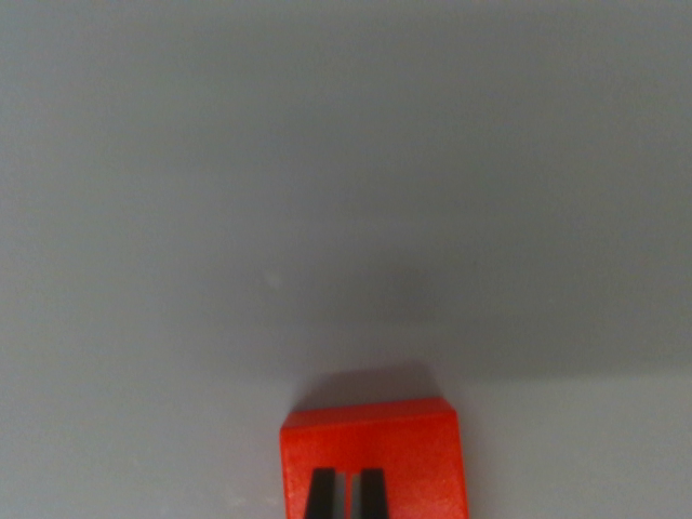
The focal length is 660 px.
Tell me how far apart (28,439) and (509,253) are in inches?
5.57

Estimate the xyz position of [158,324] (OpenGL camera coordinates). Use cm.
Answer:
(-5.3, -1.6, -18.3)

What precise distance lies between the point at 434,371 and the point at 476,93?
0.257ft

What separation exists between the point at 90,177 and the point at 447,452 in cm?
12.0

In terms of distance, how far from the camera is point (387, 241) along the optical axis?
184mm

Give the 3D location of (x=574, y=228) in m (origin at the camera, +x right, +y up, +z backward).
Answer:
(0.062, 0.011, -0.185)

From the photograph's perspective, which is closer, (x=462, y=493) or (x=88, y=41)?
(x=462, y=493)

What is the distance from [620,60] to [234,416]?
14.6 cm

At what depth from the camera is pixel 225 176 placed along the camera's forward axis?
184 millimetres

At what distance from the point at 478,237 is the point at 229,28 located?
0.09 metres

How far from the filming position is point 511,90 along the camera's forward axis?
185mm

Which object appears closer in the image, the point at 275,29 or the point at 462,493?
the point at 462,493

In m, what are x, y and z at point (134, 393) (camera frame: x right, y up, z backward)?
(-0.059, -0.035, -0.182)

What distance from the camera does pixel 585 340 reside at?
0.18 meters

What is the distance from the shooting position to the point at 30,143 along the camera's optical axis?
0.18m

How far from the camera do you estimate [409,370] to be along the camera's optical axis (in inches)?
7.21

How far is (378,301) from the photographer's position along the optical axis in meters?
0.18

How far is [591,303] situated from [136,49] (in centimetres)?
14.4

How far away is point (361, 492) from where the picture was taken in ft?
0.44

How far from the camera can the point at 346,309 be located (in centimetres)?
18.3
